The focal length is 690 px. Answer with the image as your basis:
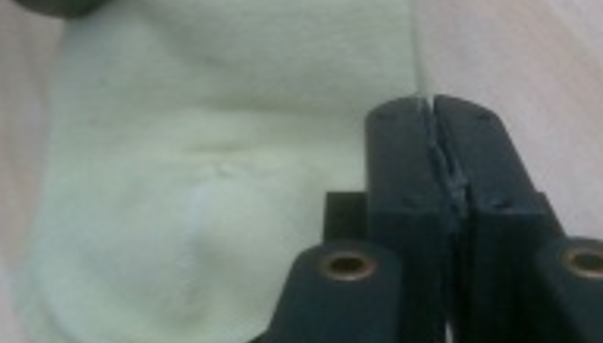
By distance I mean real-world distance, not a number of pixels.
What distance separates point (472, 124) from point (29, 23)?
5.76 inches

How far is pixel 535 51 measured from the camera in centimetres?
16.2

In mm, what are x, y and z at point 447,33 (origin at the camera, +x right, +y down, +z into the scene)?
(37, -35, 169)

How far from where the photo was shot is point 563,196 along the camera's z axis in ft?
0.47

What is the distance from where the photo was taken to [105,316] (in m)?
0.12

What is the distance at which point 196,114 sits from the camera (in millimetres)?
129

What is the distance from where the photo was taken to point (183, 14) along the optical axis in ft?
0.39

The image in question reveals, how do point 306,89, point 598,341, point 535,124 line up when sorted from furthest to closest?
point 535,124
point 306,89
point 598,341

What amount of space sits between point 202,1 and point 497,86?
0.08 meters

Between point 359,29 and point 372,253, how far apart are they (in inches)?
2.00

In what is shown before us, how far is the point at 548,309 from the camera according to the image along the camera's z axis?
0.06 metres

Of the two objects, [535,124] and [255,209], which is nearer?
[255,209]

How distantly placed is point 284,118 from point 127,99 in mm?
30

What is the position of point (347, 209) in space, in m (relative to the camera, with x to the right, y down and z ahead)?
(0.005, 0.004, 0.079)

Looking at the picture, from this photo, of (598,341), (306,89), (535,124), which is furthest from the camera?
(535,124)

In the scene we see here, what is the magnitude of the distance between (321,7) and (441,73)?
65 millimetres

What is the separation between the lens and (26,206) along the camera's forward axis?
0.16m

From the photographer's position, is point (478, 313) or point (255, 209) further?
point (255, 209)

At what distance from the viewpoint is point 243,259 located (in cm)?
11.4

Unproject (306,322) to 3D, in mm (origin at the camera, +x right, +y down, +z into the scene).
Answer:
(1, 13, 60)

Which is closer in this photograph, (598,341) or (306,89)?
(598,341)

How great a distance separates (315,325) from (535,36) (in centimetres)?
12.9

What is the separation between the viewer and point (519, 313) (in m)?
0.07
